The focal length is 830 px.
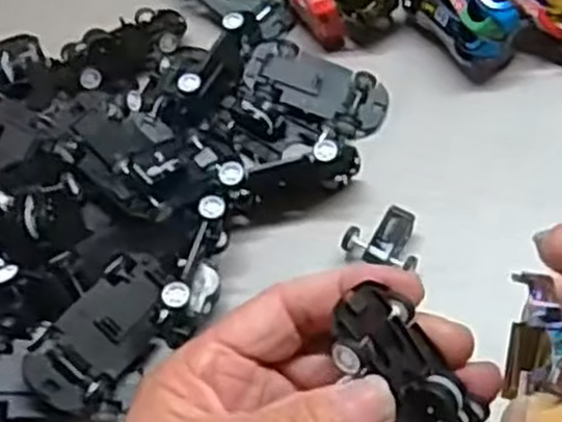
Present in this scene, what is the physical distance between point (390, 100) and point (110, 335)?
0.159m

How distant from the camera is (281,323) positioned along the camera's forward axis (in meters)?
0.260

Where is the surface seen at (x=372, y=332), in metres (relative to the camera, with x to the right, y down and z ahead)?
(0.027, 0.035, 0.243)

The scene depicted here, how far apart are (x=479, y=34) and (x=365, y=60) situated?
58 mm

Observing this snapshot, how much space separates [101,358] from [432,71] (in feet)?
0.633

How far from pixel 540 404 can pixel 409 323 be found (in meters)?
0.056

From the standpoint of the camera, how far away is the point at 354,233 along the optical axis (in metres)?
0.341

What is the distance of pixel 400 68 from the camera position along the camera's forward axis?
389 millimetres

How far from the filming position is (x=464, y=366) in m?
0.254

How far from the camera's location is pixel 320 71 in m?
0.382

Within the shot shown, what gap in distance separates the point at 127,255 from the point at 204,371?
0.328 ft

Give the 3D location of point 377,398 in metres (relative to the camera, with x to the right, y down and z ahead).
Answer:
(0.027, 0.051, 0.227)

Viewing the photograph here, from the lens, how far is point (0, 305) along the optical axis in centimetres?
32.6

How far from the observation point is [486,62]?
0.375m

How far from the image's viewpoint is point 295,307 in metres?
0.260

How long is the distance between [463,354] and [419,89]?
165mm

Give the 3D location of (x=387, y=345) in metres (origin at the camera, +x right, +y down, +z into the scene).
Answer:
(0.032, 0.040, 0.244)

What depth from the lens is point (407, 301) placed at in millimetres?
252
